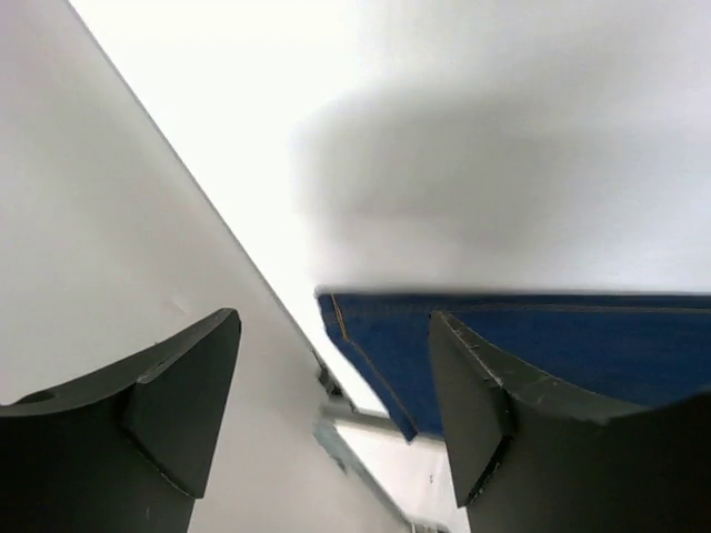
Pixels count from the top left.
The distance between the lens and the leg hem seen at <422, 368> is 27.8 cm.
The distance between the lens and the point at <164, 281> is 29.3 cm.
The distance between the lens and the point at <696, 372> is 19.3 cm.
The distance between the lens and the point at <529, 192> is 16.3 cm.
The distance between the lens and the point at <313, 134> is 18.2 cm.
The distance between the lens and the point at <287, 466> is 40.1 cm.
